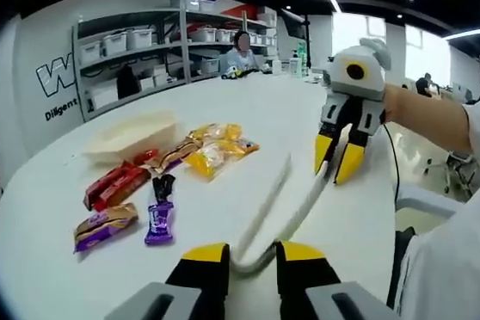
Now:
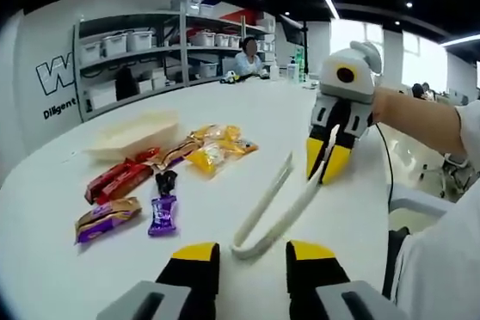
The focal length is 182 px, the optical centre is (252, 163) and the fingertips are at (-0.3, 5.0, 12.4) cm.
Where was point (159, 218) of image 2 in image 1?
[155, 227]
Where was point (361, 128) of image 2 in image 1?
[374, 126]
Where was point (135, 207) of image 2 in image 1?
[132, 214]
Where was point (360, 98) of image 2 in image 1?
[370, 95]
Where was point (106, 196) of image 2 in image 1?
[103, 202]
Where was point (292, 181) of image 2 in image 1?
[292, 183]
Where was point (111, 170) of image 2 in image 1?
[109, 174]
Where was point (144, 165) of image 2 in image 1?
[141, 168]
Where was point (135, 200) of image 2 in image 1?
[132, 207]
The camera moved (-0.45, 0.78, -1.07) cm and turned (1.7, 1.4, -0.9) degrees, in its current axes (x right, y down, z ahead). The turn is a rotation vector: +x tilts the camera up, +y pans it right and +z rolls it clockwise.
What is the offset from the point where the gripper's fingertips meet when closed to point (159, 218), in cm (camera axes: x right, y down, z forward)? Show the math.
Match in image 1: (155, 227)
Lens distortion: too large to triangulate
Depth ≈ 13.8 cm
Right of the camera ≈ -8.1 cm
Down from the camera ≈ 4.8 cm
Offset = (right, down, depth) - fingertips = (-8.1, 4.8, 13.8) - (-0.3, 5.0, 12.4) = (-7.8, -0.2, 1.4) cm
Between the fingers? no
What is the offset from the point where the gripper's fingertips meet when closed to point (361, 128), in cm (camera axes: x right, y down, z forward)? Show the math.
Match in image 1: (374, 126)
Lens distortion: too large to triangulate
Depth ≈ 19.7 cm
Right of the camera ≈ 13.8 cm
Down from the camera ≈ -4.4 cm
Offset = (right, down, depth) - fingertips = (13.8, -4.4, 19.7) - (-0.3, 5.0, 12.4) = (14.1, -9.4, 7.3) cm
Between the fingers? no
